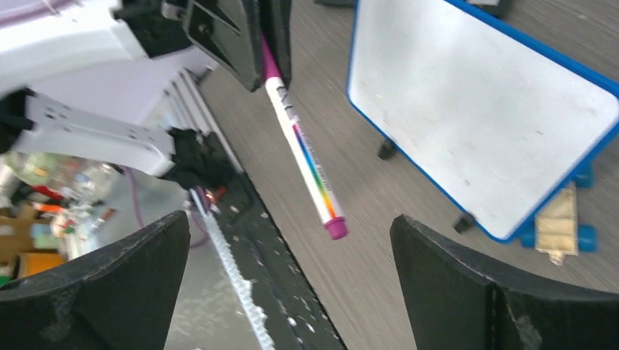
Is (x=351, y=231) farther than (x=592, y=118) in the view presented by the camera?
Yes

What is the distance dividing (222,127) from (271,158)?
6.07 inches

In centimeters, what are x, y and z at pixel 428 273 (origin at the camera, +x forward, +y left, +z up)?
(10.8, -3.6, -3.0)

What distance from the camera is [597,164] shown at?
0.390m

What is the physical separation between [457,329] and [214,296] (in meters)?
0.612

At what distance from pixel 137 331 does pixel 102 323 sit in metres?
0.021

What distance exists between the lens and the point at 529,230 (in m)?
0.371

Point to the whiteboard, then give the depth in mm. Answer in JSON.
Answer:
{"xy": [478, 98], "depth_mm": 342}

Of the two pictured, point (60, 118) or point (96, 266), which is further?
point (60, 118)

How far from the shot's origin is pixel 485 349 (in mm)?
77

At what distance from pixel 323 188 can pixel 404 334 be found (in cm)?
37.1

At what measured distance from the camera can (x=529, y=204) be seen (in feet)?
1.125

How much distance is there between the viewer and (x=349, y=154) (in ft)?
1.817

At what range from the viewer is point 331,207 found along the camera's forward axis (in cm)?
16.4

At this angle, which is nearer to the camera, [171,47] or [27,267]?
[171,47]

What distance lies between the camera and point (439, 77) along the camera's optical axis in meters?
0.374

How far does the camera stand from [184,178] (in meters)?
0.573

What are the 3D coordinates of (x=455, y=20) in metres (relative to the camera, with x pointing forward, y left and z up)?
(0.327, -0.133, 0.141)
